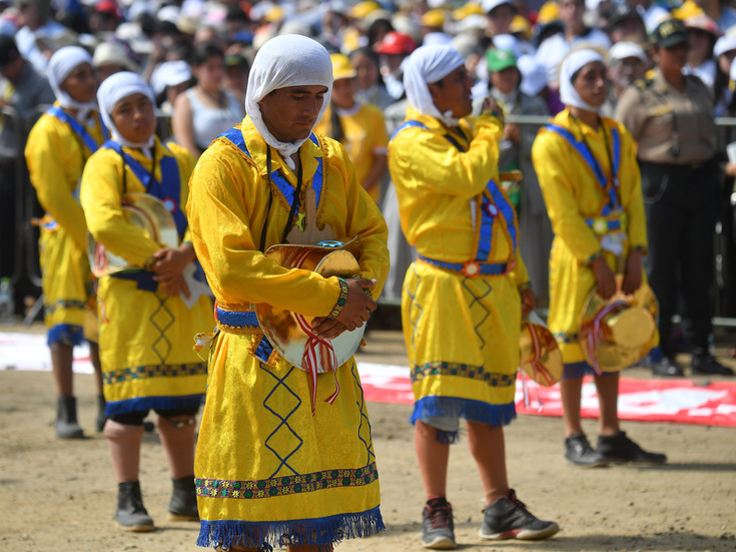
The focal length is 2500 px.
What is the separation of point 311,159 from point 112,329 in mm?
3667

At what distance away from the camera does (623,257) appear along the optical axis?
13.8 m

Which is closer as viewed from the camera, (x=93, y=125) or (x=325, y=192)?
(x=325, y=192)

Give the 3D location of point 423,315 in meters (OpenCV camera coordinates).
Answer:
(0.25, 0.18, 11.21)

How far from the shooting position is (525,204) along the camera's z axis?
2156 cm

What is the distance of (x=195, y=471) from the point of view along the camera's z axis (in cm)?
821

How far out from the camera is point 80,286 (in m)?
15.0

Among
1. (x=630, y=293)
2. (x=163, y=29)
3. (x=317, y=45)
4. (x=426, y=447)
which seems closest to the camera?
(x=317, y=45)

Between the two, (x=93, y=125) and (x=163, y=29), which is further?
(x=163, y=29)

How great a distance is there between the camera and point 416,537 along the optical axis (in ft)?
37.5

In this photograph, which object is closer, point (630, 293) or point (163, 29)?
point (630, 293)

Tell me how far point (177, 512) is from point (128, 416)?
65cm

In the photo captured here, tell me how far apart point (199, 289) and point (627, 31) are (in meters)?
14.4

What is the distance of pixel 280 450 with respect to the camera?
788 centimetres

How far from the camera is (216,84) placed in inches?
850

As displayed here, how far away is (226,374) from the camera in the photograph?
8.03m

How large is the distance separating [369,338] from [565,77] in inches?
342

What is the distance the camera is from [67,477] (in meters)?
13.8

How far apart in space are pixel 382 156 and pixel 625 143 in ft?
24.1

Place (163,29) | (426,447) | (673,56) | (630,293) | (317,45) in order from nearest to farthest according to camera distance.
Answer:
(317,45)
(426,447)
(630,293)
(673,56)
(163,29)

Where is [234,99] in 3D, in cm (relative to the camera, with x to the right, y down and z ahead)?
(-119, -157, 2230)

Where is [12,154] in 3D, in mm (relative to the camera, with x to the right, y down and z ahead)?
(-3399, -1158, 23838)

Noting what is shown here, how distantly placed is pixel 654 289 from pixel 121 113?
24.4 feet
